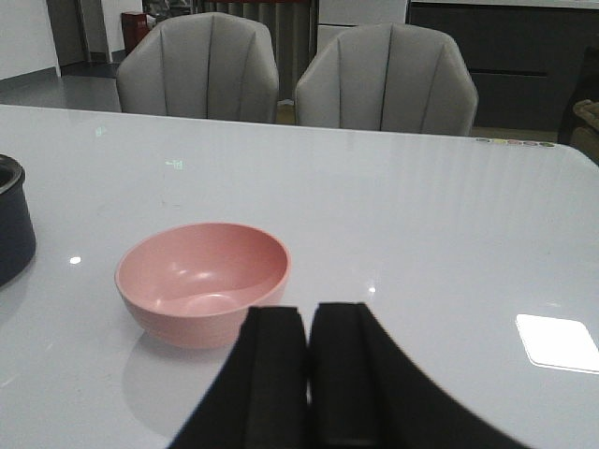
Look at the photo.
[request] What's the range from the camera to the spot at pixel (x=349, y=53)? Answer in mm. Roughly is fine. Reply in plain English.
[reply] Looks like 1277 mm.
[request] Is the spot at pixel (x=453, y=93) nearer to the point the photo was taken from than the spot at pixel (x=93, y=291)? Yes or no?
[reply] No
[request] Report the depth value at the spot at pixel (x=464, y=108). Answer in mm. Roughly is fine. Reply in plain English.
[reply] Somewhere near 1163 mm.
[request] What's the camera-distance offset of the spot at pixel (x=383, y=65) beyond the spot at pixel (x=366, y=204)? Answer in mm. Roughly is fine. Reply in plain English.
[reply] Around 688 mm deeper.
[request] Please determine how far apart the spot at pixel (x=453, y=93) and the spot at pixel (x=474, y=90) are. Answer in mm. Roughly is fine. Reply in plain English.
[reply] Around 50 mm.
[request] what's the real distance the spot at pixel (x=349, y=53) to the spot at pixel (x=93, y=291)
Answer in mm. Roughly is fine. Reply in plain English.
[reply] Around 1051 mm.
[request] 600 mm: is the spot at pixel (x=474, y=90) farther than that from the camera? Yes or no?
[reply] Yes
[request] Estimate the distance that separates the spot at pixel (x=366, y=204) and the spot at pixel (x=383, y=65). Answer in mm. Roughly is fine. Reply in plain English.
[reply] That's roughly 811 mm.
